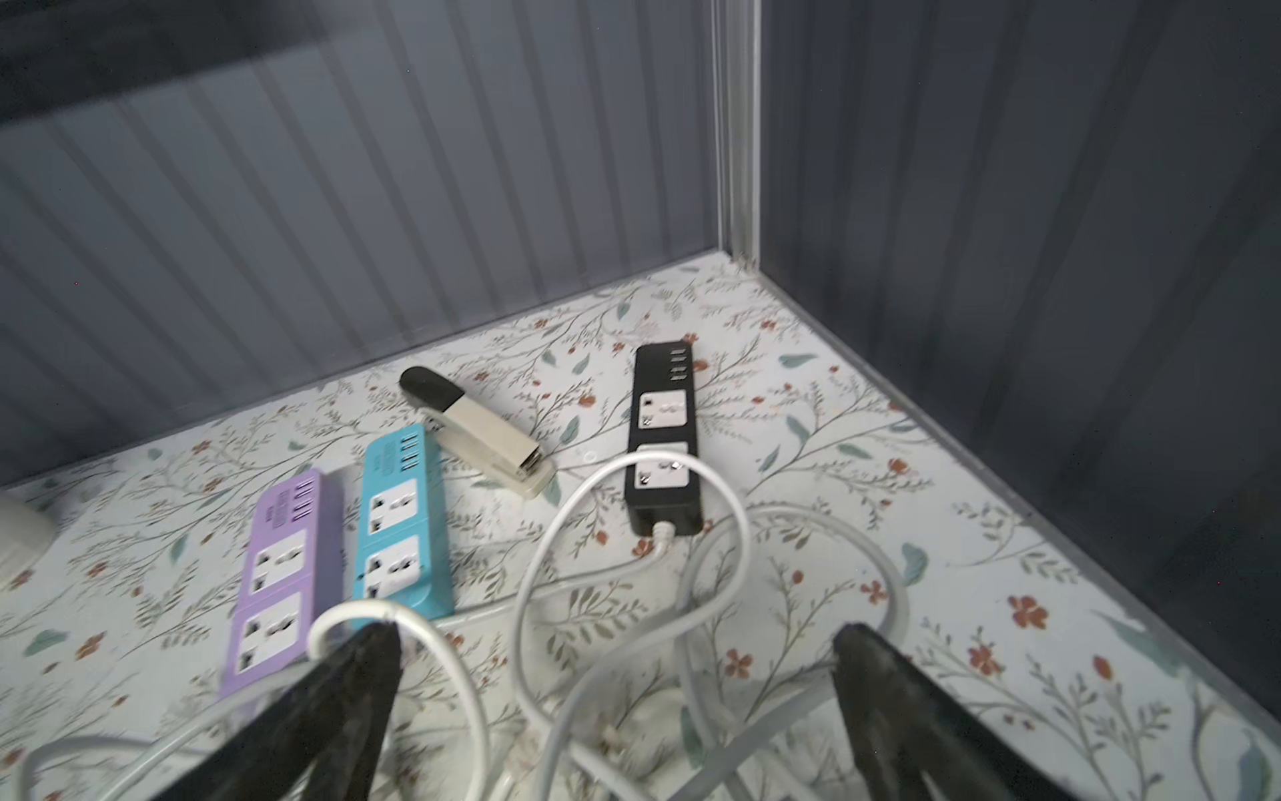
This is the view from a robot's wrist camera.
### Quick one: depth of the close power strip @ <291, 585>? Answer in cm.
About 28.7 cm.

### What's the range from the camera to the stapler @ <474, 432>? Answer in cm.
About 33.5 cm.

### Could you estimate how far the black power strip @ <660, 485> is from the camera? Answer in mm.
About 286 mm.

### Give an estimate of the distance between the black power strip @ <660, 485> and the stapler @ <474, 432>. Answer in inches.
About 5.8 in.

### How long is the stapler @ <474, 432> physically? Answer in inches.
About 5.9 in.

